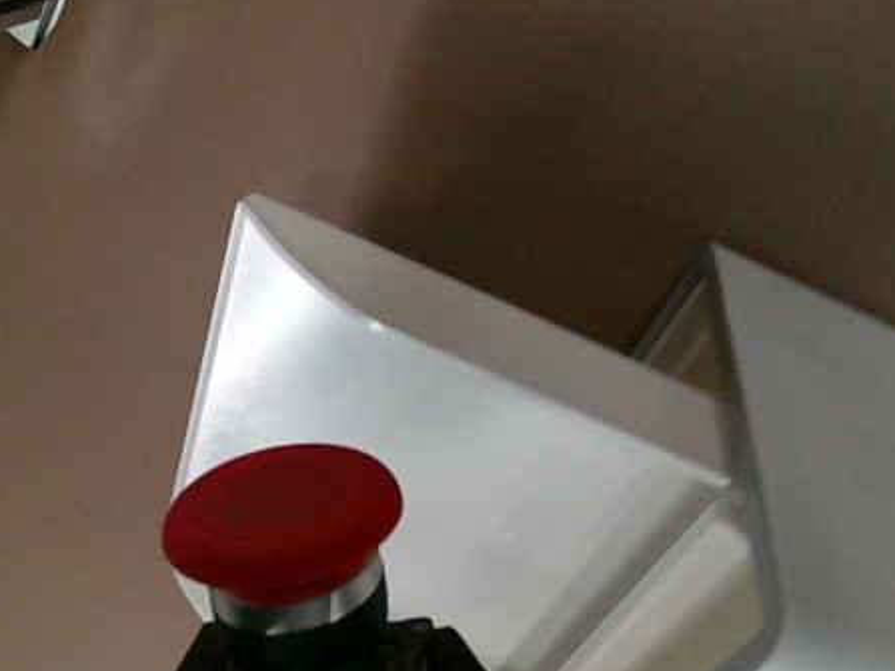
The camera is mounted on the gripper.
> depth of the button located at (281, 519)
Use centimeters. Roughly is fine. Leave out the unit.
12
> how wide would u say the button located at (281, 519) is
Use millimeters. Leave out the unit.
38
